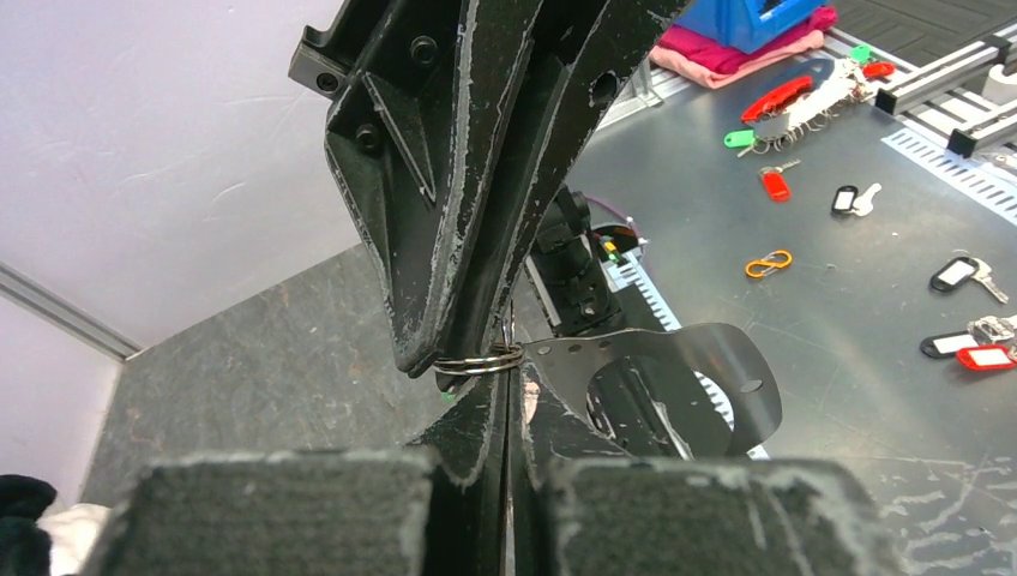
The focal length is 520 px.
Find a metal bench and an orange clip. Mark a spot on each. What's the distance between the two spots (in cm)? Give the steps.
Metal bench: pixel (840, 240), depth: about 57.1 cm
Orange clip: pixel (769, 262), depth: about 58.4 cm
Gap across the image: about 7.7 cm
Depth gap = 58.4 - 57.1 = 1.3 cm
Distance = sqrt(gap across the image^2 + depth gap^2) = sqrt(7.7^2 + 1.3^2) = 7.8 cm
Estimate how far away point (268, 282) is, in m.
0.924
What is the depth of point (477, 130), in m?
0.110
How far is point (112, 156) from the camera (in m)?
0.719
